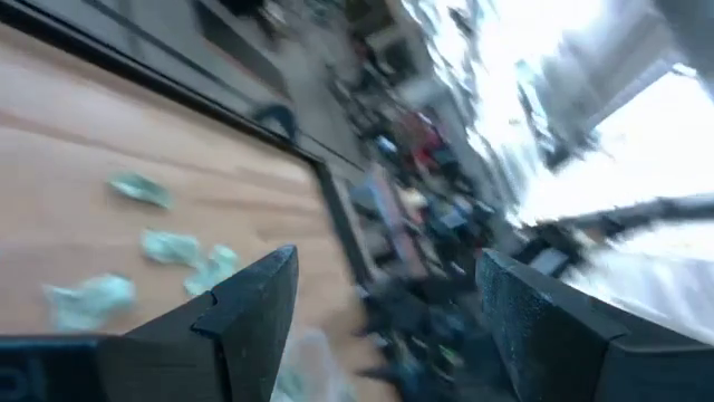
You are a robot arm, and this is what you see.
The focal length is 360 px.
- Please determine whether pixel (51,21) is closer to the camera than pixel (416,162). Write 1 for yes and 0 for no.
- 1
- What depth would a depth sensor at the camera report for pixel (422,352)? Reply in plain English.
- It's roughly 504 mm from the lens.
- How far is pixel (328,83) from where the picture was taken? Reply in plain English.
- It's 4733 mm away.
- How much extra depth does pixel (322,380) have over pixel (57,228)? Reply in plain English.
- 183 mm farther.
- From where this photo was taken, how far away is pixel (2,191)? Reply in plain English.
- Around 231 mm.
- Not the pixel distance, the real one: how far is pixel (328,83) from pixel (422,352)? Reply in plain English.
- approx 4620 mm
